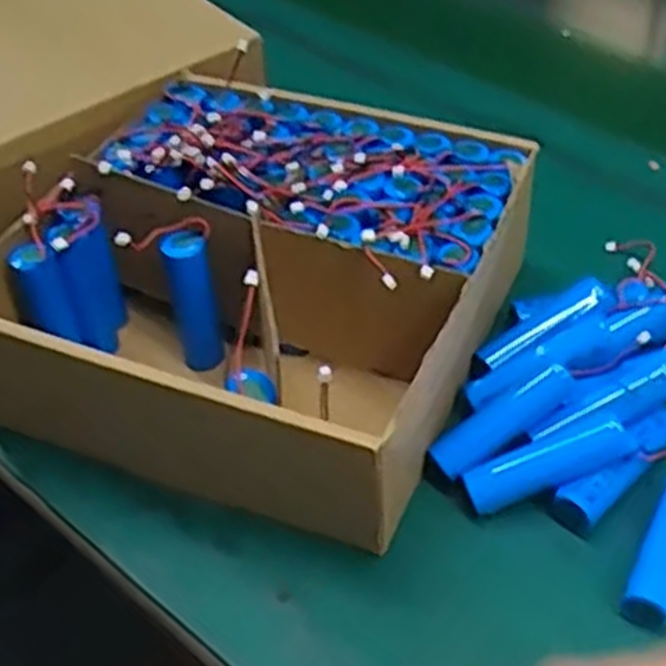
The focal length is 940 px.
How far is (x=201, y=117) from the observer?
46.3 cm

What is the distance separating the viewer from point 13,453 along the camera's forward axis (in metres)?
0.43

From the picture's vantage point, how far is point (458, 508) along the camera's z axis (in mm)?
382

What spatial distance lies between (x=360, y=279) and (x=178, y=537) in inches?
5.22

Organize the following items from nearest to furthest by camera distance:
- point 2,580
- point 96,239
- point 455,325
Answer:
1. point 455,325
2. point 96,239
3. point 2,580

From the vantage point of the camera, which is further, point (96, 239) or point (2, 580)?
point (2, 580)

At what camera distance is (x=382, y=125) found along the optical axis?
0.47m

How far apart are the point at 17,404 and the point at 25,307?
0.144ft

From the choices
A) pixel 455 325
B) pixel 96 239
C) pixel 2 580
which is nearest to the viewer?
pixel 455 325

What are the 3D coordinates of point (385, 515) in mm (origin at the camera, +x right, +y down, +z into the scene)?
(20, 69, 348)

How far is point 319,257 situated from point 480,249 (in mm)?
68

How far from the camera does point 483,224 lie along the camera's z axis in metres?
0.41

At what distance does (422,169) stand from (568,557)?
0.18 m

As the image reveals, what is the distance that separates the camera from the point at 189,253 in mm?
406

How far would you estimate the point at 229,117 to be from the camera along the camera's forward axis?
18.36 inches

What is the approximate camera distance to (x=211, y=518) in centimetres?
38.1

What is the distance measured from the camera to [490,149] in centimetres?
44.8

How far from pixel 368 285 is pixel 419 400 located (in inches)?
2.77

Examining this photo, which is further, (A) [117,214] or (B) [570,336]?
(A) [117,214]

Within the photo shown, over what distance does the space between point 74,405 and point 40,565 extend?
91.4 centimetres

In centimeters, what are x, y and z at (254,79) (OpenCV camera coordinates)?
(-3.9, -12.6, 48.7)

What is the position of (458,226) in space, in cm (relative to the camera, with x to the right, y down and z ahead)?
(5.4, -4.5, 40.5)

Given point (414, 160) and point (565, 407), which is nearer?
point (565, 407)
